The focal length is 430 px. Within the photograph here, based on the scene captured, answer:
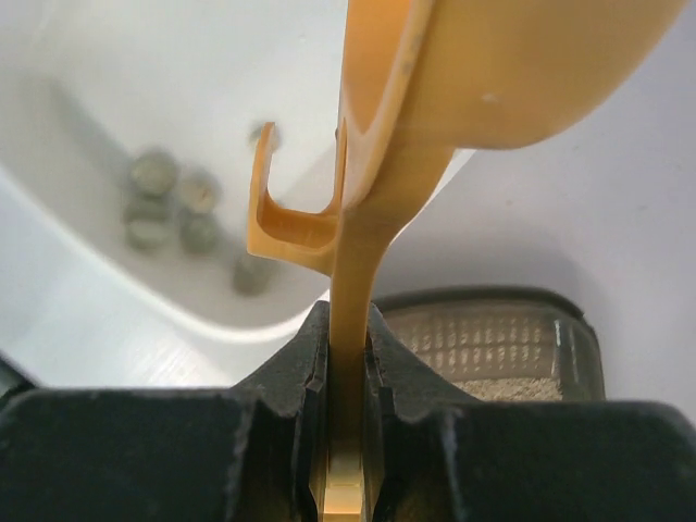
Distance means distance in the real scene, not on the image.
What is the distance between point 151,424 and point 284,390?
1.92 inches

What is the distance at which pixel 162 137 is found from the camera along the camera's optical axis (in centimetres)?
36.8

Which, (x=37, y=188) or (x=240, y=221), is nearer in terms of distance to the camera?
(x=37, y=188)

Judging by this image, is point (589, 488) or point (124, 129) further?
point (124, 129)

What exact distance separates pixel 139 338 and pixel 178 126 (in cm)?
19.1

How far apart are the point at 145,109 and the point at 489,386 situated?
1.228 ft

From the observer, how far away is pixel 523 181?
1.323ft

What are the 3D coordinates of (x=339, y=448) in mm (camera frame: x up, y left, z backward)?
(-52, 3, -117)

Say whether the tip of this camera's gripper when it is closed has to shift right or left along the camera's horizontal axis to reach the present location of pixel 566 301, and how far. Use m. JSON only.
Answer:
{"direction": "right", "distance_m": 0.179}

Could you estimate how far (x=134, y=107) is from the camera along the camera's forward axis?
364mm

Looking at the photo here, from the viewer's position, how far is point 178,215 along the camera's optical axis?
36.6 cm

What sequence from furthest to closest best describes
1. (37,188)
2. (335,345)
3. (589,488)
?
(37,188), (335,345), (589,488)

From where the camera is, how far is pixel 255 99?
374mm

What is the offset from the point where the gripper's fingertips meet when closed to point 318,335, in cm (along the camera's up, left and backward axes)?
(-0.3, 0.7, 3.4)

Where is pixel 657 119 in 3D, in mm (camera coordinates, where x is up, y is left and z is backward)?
(139, -300, -413)

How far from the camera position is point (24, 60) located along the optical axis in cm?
34.7

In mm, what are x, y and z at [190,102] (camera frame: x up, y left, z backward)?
(138, 140, -369)

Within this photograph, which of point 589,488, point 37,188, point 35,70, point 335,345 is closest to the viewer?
point 589,488

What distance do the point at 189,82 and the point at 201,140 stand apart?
0.169 feet

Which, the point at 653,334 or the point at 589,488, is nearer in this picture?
the point at 589,488

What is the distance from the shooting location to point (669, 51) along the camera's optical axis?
16.15 inches

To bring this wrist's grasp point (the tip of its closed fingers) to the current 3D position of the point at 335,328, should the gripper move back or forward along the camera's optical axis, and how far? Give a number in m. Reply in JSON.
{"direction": "back", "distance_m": 0.047}

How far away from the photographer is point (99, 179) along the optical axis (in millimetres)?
349

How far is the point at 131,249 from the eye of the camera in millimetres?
294

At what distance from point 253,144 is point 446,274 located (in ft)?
0.697

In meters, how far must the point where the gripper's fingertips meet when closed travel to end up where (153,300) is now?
0.198

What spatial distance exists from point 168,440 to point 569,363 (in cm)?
36.7
